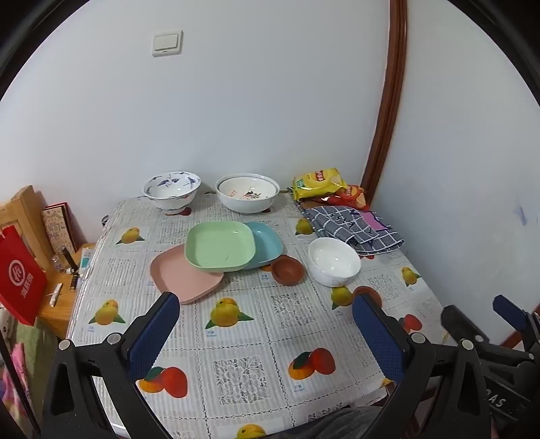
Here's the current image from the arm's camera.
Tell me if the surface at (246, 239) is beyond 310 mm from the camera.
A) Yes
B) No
A)

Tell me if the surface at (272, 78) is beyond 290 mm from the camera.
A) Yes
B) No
A)

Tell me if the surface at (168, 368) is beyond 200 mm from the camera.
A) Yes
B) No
A)

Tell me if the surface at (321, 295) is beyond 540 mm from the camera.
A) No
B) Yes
A)

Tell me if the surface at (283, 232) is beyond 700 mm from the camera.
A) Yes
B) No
B)

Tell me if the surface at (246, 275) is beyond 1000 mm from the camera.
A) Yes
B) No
B)

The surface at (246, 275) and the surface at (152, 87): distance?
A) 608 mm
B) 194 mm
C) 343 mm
A)

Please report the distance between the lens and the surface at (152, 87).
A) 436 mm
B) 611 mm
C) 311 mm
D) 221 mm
A)

